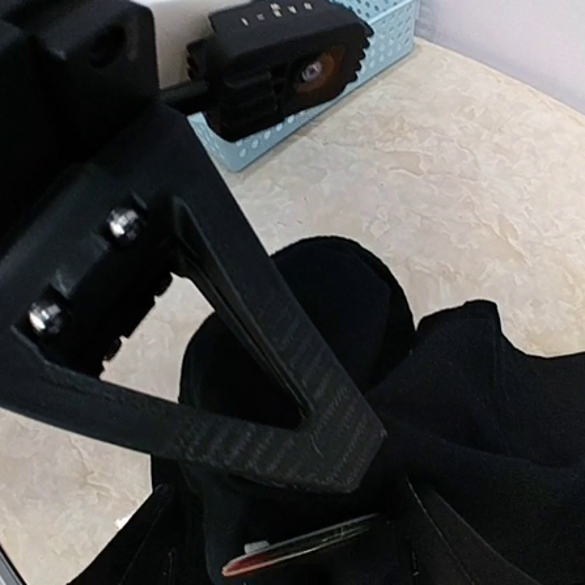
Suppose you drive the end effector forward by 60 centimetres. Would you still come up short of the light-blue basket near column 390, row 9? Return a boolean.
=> false
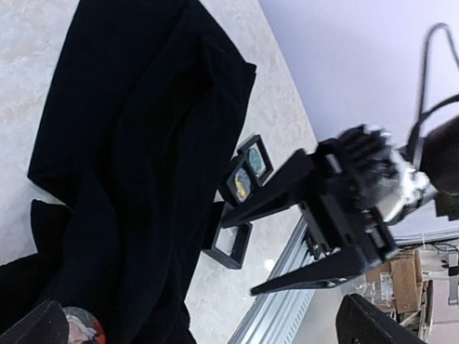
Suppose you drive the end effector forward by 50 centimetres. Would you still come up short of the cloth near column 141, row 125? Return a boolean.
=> false
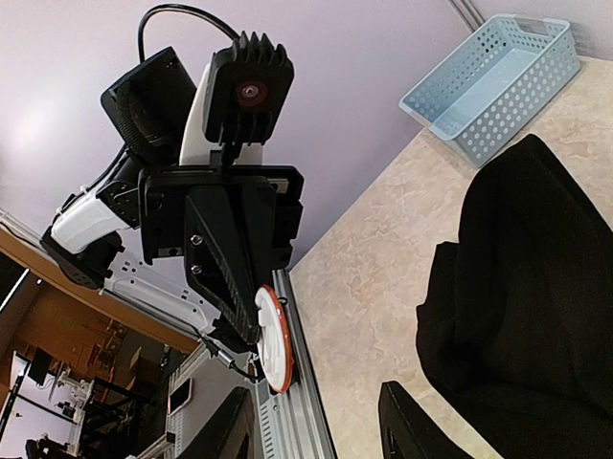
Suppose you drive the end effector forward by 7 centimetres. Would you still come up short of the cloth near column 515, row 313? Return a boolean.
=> true
